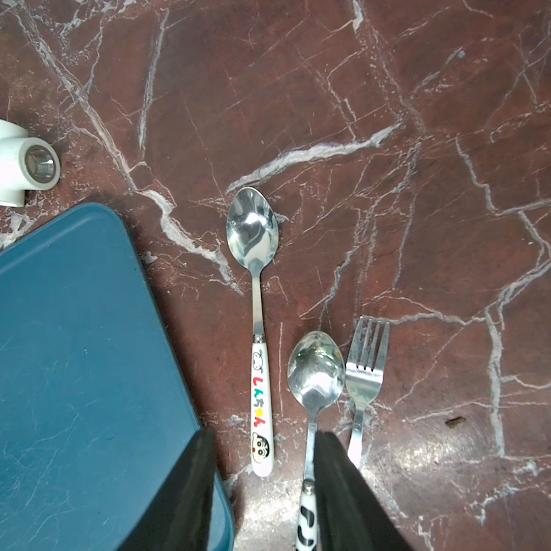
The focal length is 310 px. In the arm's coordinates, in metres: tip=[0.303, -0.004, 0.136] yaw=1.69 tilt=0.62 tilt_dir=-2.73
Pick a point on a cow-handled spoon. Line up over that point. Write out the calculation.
Cow-handled spoon: pixel (316, 376)
Going straight down, the gripper lands at: (296, 381)
Offset right in the image ≈ 0.013 m
Offset up in the image ≈ 0.004 m
Image right, in the arm's axes = (cos(yaw), sin(yaw)) = (cos(1.69), sin(1.69)) = (-0.119, 0.993)
Image up, in the arm's axes = (-sin(yaw), cos(yaw)) = (-0.993, -0.119)
Move = offset right × image right + offset up × image up = 0.013 × (-0.119, 0.993) + 0.004 × (-0.993, -0.119) = (-0.006, 0.012) m
New position = tip + move = (0.303, -0.004) + (-0.006, 0.012) = (0.297, 0.008) m
Distance to move = √((-0.006)² + 0.012²) = 0.013 m
Lined up before moving (within 0.02 m)? 0.013 < 0.02, so yes
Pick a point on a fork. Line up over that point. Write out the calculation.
Fork: pixel (364, 371)
Going straight down, the gripper lands at: (296, 381)
Offset right in the image ≈ 0.043 m
Offset up in the image ≈ 0.004 m
Image right, in the arm's axes = (cos(yaw), sin(yaw)) = (cos(1.69), sin(1.69)) = (-0.119, 0.993)
Image up, in the arm's axes = (-sin(yaw), cos(yaw)) = (-0.993, -0.119)
Move = offset right × image right + offset up × image up = 0.043 × (-0.119, 0.993) + 0.004 × (-0.993, -0.119) = (-0.009, 0.042) m
New position = tip + move = (0.303, -0.004) + (-0.009, 0.042) = (0.294, 0.038) m
Distance to move = √((-0.009)² + 0.042²) = 0.043 m
Lined up before moving (within 0.02 m)? 0.043 ≥ 0.02, so no
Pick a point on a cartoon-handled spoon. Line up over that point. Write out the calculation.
Cartoon-handled spoon: pixel (260, 406)
Going straight down, the gripper lands at: (296, 381)
Offset right in the image ≈ -0.025 m
Offset up in the image ≈ -0.019 m
Image right, in the arm's axes = (cos(yaw), sin(yaw)) = (cos(1.69), sin(1.69)) = (-0.119, 0.993)
Image up, in the arm's axes = (-sin(yaw), cos(yaw)) = (-0.993, -0.119)
Move = offset right × image right + offset up × image up = -0.025 × (-0.119, 0.993) + (-0.019) × (-0.993, -0.119) = (0.022, -0.023) m
New position = tip + move = (0.303, -0.004) + (0.022, -0.023) = (0.325, -0.027) m
Distance to move = √(0.022² + (-0.023)²) = 0.032 m
Lined up before moving (within 0.02 m)? 0.032 ≥ 0.02, so no
